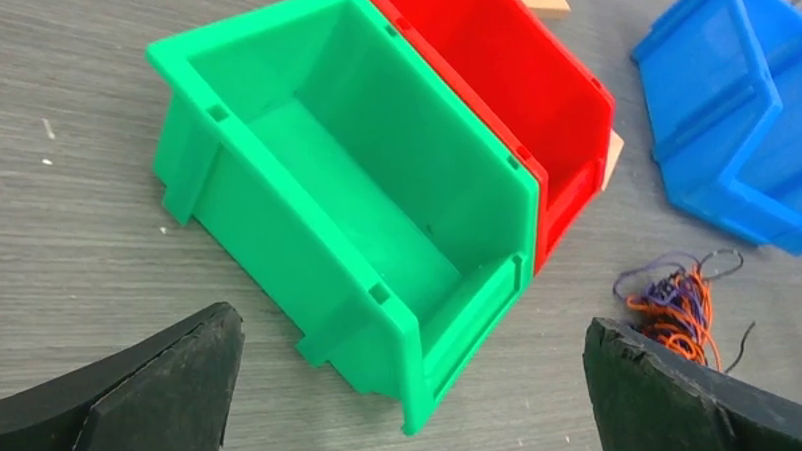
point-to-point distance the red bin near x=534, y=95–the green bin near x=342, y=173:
14.8 centimetres
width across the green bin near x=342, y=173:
13.0 centimetres
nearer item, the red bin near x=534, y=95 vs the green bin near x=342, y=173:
The green bin
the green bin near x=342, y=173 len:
18.7 centimetres
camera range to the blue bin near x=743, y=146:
43.5 centimetres
